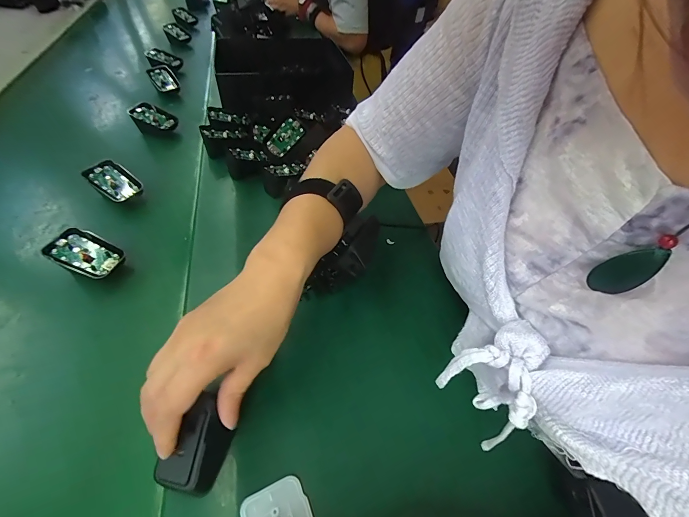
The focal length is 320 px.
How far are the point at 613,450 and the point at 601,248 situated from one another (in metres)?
0.097

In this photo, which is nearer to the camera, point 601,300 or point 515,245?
point 601,300

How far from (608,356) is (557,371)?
2.4 centimetres

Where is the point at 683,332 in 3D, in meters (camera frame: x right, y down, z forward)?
(0.139, 0.031, 0.133)

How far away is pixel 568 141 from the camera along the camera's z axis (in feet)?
0.550

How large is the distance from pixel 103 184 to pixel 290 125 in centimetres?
26.3

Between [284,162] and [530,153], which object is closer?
[530,153]

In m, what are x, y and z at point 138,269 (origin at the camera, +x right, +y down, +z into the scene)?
(-0.244, 0.013, 0.383)

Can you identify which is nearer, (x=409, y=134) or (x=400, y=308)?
(x=409, y=134)

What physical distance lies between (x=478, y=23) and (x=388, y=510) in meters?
0.346

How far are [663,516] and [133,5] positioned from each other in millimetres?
1436

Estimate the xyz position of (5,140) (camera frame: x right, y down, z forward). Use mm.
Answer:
(-606, -211, 578)

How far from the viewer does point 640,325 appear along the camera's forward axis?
0.144 metres

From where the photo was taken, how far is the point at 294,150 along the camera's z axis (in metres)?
0.486

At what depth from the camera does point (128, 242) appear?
1.279 ft

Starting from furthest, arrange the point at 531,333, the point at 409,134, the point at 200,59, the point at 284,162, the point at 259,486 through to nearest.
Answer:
1. the point at 200,59
2. the point at 284,162
3. the point at 409,134
4. the point at 259,486
5. the point at 531,333

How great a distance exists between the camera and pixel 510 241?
0.199m

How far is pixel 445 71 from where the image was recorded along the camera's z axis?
0.240m

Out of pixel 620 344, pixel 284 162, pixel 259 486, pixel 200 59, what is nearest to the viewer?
pixel 620 344

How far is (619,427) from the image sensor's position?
0.152 meters

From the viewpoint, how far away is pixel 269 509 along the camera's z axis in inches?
9.01

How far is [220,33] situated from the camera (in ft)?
2.484

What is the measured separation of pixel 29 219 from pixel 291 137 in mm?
357
